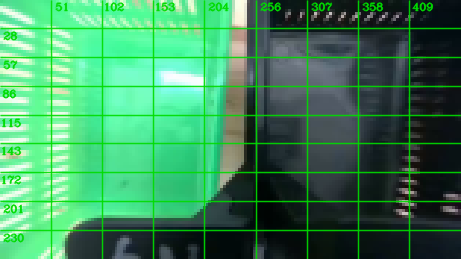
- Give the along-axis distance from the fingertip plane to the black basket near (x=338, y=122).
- ~6.3 centimeters.
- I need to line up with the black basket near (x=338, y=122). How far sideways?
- Right: 6.8 centimeters.
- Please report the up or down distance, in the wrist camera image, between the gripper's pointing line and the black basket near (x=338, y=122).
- Up: 0.2 centimeters.
